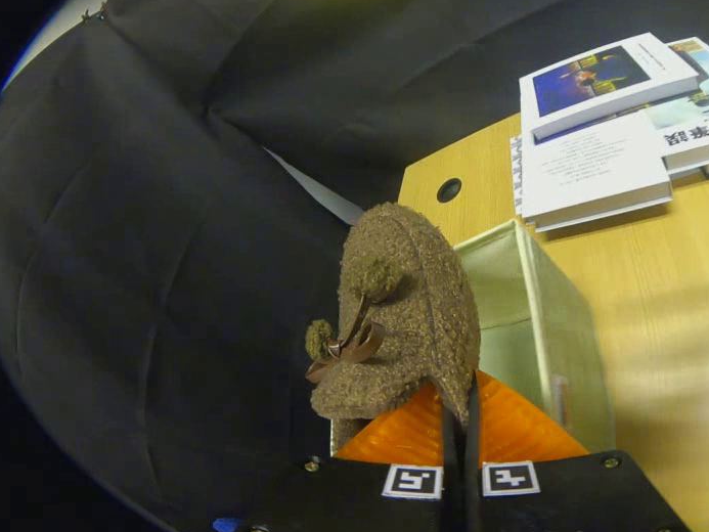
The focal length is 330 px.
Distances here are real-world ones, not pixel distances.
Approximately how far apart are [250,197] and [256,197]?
0.02 m

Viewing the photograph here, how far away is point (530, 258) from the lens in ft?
0.62

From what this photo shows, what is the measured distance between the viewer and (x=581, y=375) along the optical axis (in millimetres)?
185

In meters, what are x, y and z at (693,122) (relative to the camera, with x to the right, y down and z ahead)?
(0.322, -0.168, 0.173)

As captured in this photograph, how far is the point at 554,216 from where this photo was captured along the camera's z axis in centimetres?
30.0

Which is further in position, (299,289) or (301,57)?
(299,289)

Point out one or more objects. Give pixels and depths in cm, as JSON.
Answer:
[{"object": "held shoe", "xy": [402, 314], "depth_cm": 13.6}, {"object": "storage box", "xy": [549, 324], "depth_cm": 16.8}]

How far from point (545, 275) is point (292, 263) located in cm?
74.8

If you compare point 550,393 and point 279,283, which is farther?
point 279,283

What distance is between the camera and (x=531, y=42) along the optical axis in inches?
16.53

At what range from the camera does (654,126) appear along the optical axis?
0.21 metres

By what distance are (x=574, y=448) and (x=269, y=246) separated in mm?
847

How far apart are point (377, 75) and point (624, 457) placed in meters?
0.76

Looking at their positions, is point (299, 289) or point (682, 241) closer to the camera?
point (682, 241)

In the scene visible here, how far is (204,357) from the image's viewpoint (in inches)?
26.99

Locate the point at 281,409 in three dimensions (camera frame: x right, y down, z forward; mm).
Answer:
(-209, 404, 764)

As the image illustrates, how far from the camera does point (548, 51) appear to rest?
0.42 meters

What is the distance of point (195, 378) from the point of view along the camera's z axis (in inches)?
25.79
